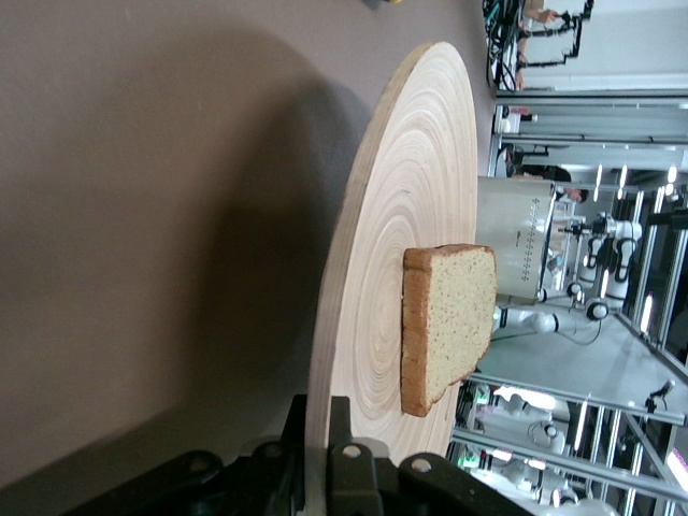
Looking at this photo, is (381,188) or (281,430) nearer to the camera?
(381,188)

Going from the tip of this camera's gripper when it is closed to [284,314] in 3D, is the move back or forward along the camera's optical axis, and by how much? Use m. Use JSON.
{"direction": "forward", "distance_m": 0.047}

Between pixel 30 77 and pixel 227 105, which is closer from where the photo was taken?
pixel 30 77

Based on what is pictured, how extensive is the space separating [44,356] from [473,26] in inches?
31.53

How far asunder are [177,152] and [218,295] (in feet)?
0.18

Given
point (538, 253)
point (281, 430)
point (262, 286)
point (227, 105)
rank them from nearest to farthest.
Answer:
point (227, 105), point (262, 286), point (281, 430), point (538, 253)

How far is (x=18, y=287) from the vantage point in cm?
9.5

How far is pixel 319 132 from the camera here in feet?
0.74

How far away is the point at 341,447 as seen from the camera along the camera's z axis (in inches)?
4.73

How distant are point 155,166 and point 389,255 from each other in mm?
136

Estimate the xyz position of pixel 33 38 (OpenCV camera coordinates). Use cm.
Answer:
(-7.0, -5.0, 9.2)

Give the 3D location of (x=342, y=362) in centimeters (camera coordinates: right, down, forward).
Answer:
(-0.2, 4.2, 17.4)

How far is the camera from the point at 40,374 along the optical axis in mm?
102

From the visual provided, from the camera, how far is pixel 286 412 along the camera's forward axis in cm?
22.8

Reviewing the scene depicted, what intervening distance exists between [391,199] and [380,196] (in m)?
0.02

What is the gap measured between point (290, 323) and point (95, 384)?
0.11 m

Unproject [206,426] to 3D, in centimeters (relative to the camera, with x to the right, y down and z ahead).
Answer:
(-5.6, 6.5, 16.6)

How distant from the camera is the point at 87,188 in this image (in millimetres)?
108

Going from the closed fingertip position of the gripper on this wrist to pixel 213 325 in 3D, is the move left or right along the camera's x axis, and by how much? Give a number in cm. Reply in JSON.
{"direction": "left", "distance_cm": 4.2}

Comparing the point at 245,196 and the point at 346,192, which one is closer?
the point at 346,192

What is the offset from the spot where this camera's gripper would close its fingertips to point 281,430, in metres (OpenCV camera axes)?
(-0.025, 0.028, 0.059)

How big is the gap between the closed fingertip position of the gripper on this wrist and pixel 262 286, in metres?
0.06

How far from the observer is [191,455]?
111mm

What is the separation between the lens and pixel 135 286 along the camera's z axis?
4.96 inches

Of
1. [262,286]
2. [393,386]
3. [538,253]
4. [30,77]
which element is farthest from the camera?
[538,253]

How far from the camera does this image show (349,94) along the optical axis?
25.9cm
